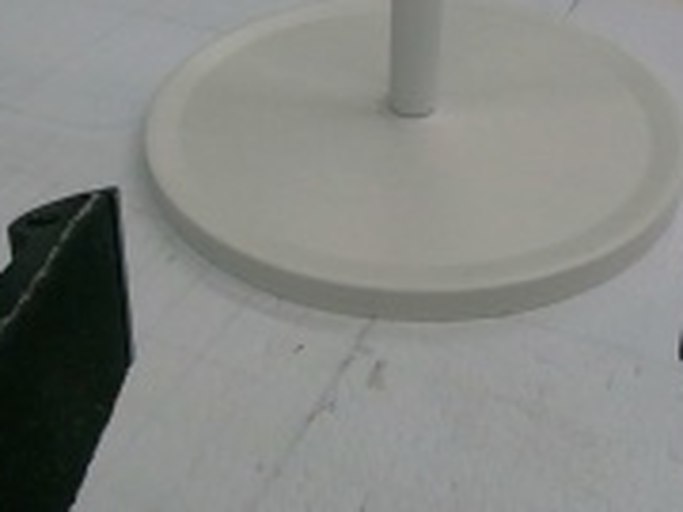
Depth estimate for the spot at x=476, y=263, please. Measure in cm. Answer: The camera is 25.8 cm from the spot at x=476, y=263.
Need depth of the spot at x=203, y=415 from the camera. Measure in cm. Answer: I'd estimate 23.0 cm.
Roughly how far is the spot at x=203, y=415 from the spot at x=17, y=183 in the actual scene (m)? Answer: Roughly 0.138 m.
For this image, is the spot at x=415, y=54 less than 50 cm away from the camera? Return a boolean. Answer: true
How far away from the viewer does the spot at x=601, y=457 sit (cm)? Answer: Maybe 22.0 cm.
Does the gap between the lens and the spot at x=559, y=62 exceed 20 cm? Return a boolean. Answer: true
